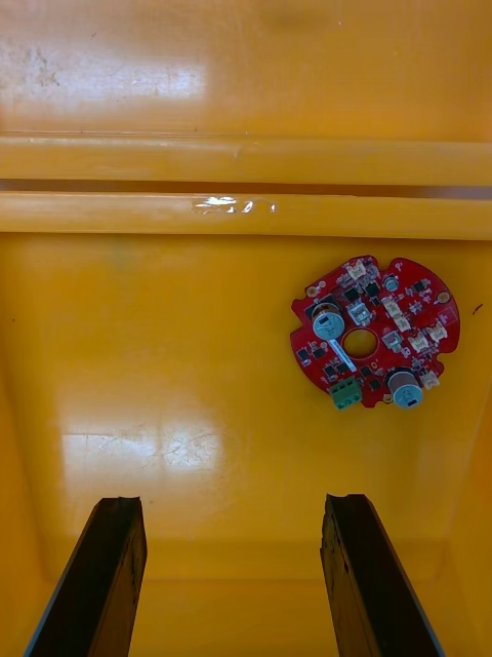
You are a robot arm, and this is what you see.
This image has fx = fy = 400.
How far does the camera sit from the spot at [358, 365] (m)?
0.233
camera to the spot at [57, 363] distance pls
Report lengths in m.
0.243
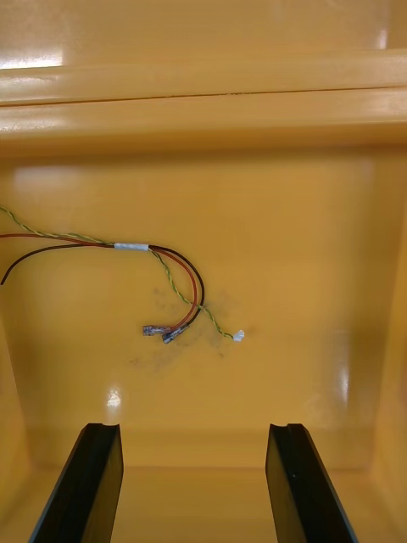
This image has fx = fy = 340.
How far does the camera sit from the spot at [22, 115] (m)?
0.158
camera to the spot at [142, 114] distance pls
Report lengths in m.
0.155
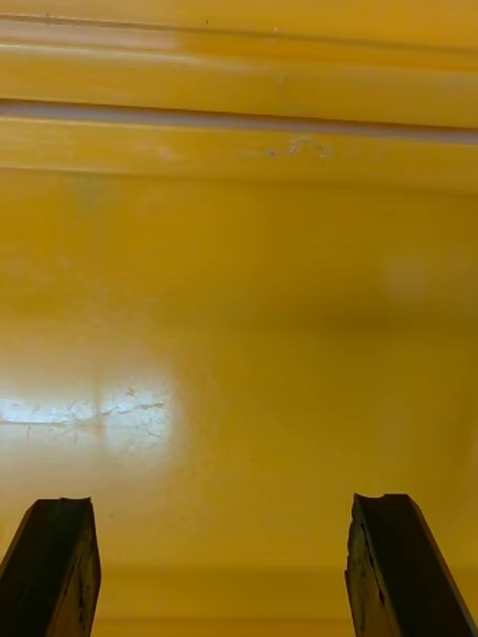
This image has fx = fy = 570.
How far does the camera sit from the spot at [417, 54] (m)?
0.201
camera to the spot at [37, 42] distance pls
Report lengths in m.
0.189
